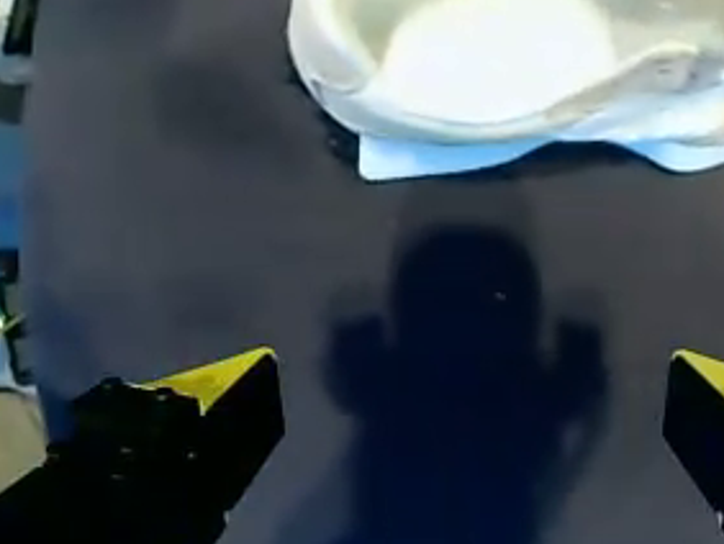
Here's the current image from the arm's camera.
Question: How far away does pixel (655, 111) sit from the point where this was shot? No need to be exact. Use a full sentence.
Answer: Seen from the camera, pixel (655, 111) lies at a depth of 7 in.

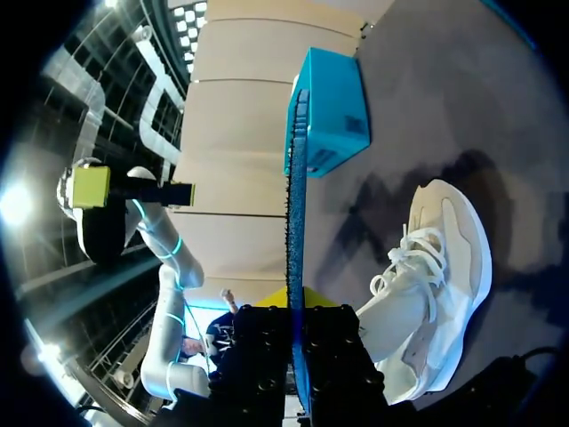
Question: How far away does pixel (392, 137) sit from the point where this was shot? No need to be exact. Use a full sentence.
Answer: Seen from the camera, pixel (392, 137) lies at a depth of 12 in.

